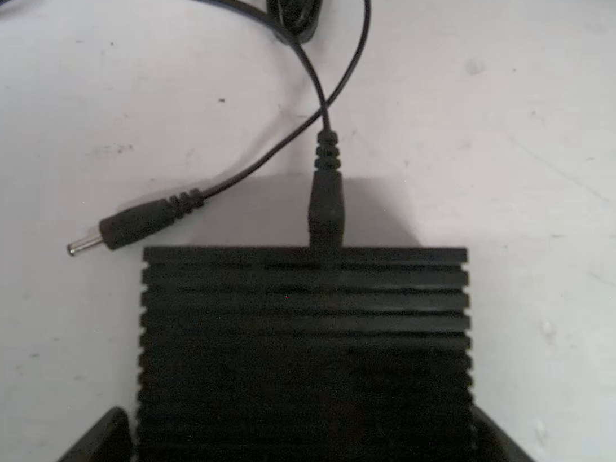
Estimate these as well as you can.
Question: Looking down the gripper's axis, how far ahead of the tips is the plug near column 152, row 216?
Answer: 0.026m

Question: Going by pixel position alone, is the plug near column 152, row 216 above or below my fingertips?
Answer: Above

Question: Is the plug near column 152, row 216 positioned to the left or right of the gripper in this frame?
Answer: Left

